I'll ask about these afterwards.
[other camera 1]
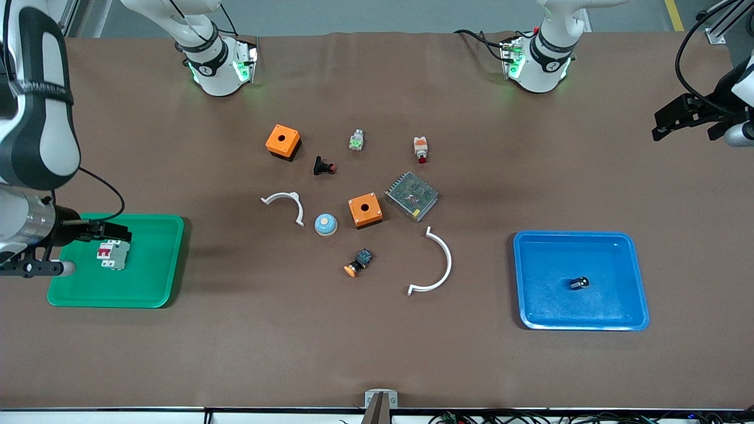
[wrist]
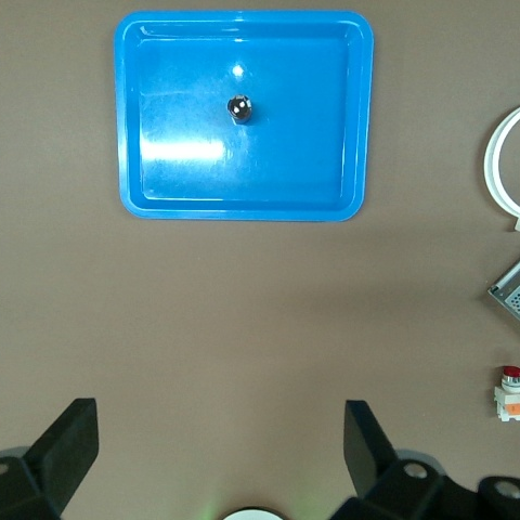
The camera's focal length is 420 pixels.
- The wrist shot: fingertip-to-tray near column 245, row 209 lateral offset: 0.7 centimetres right
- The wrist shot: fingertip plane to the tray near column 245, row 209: 42.8 centimetres
